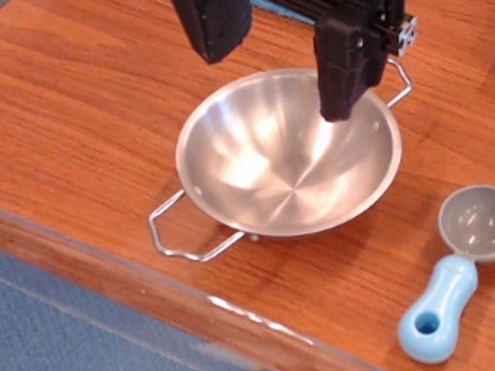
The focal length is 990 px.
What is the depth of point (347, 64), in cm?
31.1
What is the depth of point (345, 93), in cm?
32.4
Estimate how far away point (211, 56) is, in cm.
35.9
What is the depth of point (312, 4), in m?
0.32
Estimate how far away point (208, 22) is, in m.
0.35
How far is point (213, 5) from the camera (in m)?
0.35
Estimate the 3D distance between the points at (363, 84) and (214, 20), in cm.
5.8
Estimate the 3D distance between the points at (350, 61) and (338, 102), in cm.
2.3
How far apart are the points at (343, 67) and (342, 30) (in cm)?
1.6
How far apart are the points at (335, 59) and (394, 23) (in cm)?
2.3
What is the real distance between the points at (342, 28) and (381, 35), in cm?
1.3
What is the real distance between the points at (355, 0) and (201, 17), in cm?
6.8
